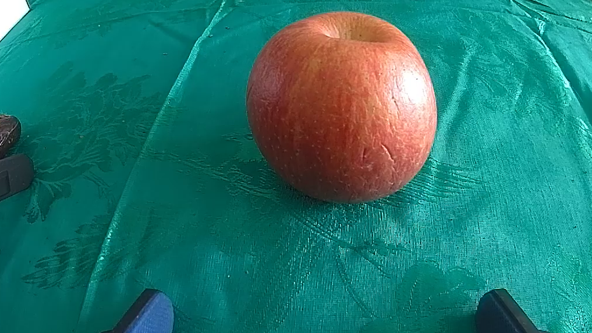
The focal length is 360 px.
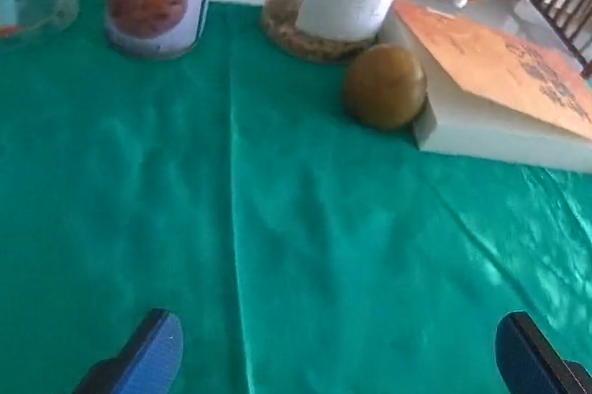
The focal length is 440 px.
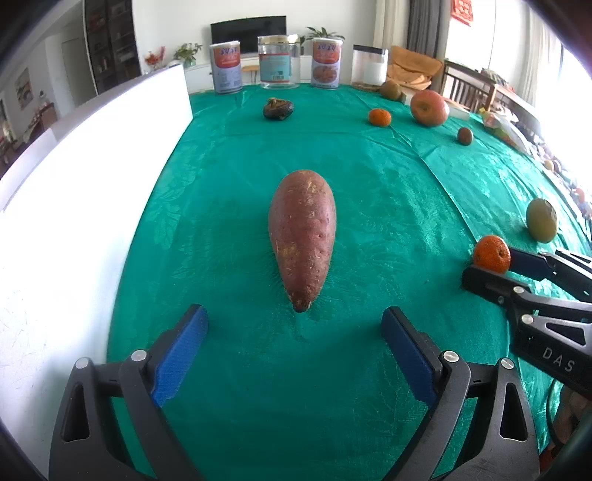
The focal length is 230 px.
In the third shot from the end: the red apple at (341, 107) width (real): 6.0 centimetres
